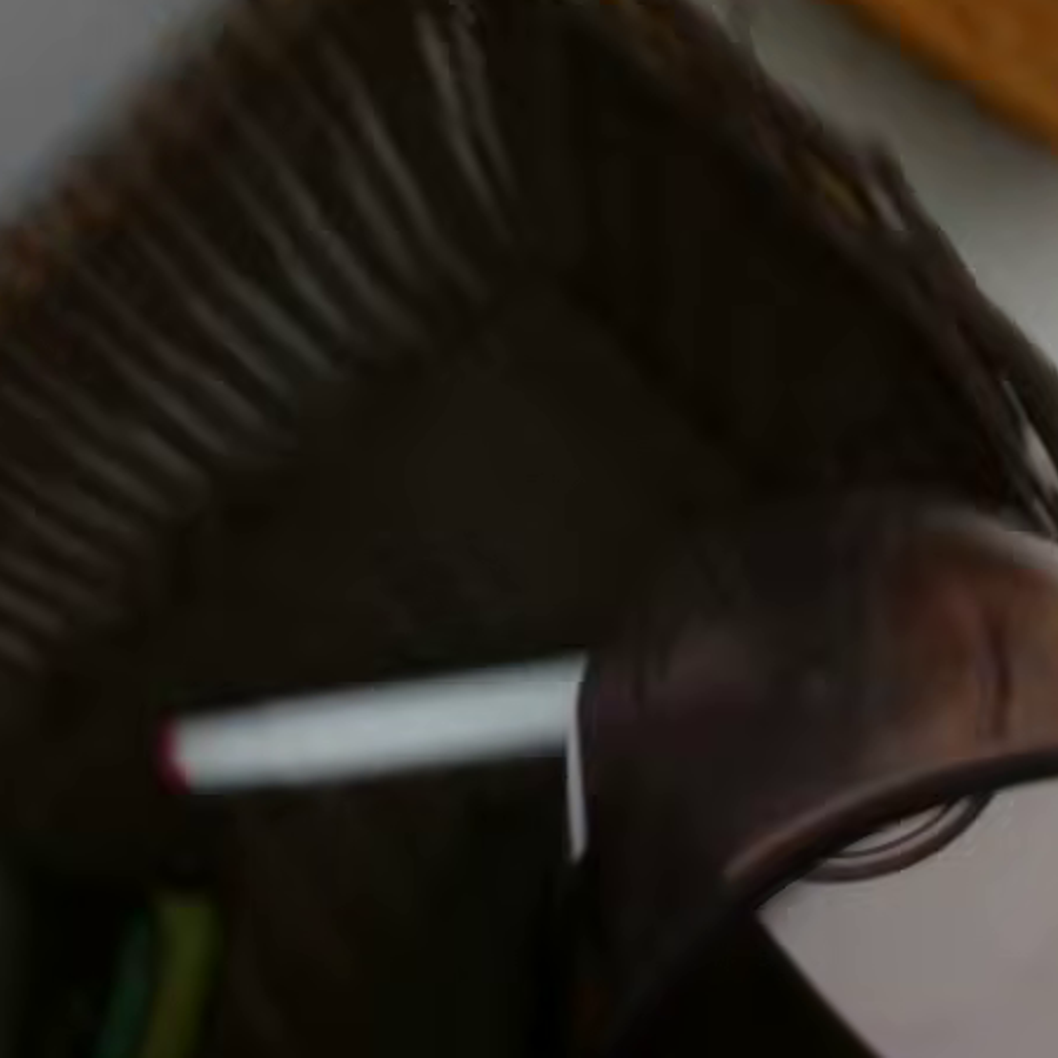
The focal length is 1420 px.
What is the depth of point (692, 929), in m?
0.095
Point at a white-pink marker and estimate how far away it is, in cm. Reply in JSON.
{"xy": [375, 722], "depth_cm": 34.8}
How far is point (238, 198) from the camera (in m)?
0.325
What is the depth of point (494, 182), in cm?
35.3
